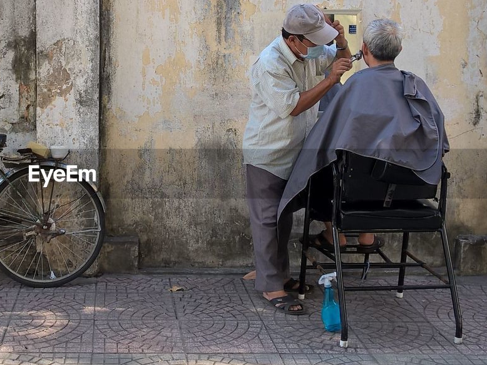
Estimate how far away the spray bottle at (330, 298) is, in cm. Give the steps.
Edges: (326, 273), (332, 332)
True size ≈ 34.1 cm
Size in pixels = √((332 - 326)² + (332 - 273)²) = 59 px
Focal length ≈ 760 px
Depth = focal length × true size / size in pixels = 760 × 34.1 / 59 = 439.3 cm
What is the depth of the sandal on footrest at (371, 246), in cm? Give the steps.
Edges: (357, 251), (383, 240)
True size ≈ 18.3 cm
Size in pixels = √((383 - 357)² + (251 - 240)²) = 28 px
Depth = focal length × true size / size in pixels = 760 × 18.3 / 28 = 496.7 cm
